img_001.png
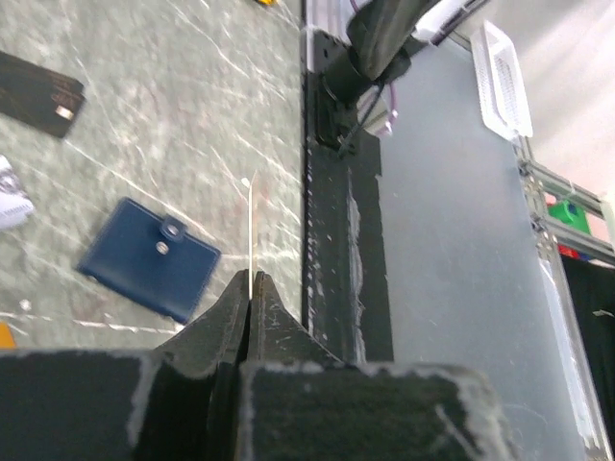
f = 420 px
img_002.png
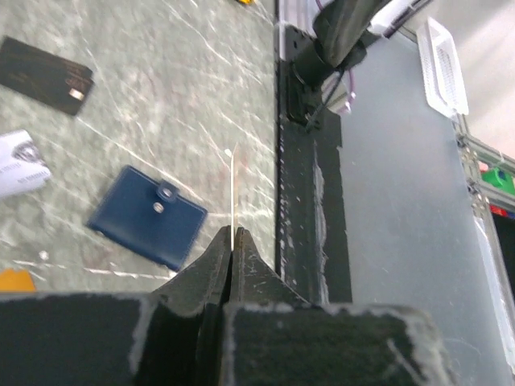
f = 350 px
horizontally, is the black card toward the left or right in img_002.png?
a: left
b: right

a

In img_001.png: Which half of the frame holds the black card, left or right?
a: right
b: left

b

